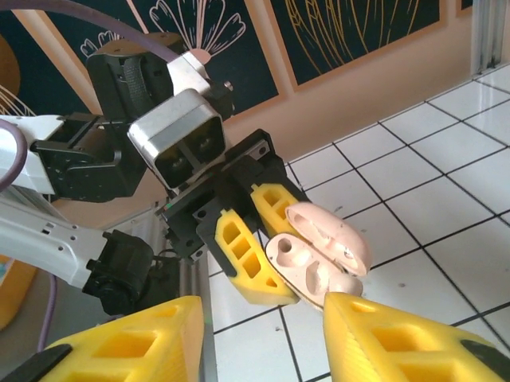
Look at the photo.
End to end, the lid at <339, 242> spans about five centimetres.
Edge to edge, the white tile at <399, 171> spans nine centimetres.
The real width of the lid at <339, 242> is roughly two centimetres.
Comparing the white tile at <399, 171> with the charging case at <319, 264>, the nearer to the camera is the charging case.
